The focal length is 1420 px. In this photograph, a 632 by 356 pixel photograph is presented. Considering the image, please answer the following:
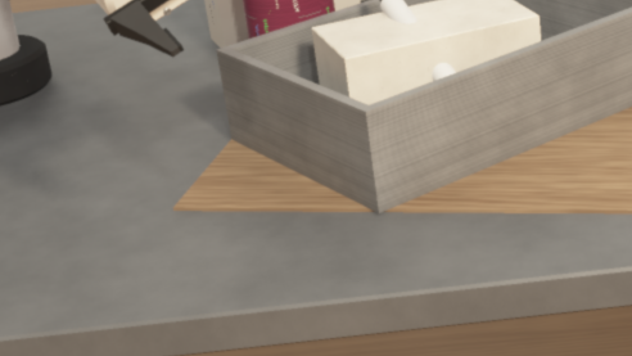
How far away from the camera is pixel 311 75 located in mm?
1141

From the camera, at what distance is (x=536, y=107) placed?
102.2 centimetres

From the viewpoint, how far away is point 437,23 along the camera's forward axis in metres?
1.052

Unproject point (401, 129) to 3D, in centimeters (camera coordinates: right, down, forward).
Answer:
(5.8, -3.3, 95.8)

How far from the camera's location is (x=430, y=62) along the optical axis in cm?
102.9

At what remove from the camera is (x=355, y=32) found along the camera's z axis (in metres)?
1.058

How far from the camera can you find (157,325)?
2.892 ft

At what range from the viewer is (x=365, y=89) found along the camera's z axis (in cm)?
102.2

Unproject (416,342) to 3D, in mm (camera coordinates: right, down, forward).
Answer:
(146, 238, 2063)

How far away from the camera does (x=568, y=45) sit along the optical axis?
1.023 meters

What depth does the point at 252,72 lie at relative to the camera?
1.057 metres

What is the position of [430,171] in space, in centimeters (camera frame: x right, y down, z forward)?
(8.0, -0.4, 98.3)
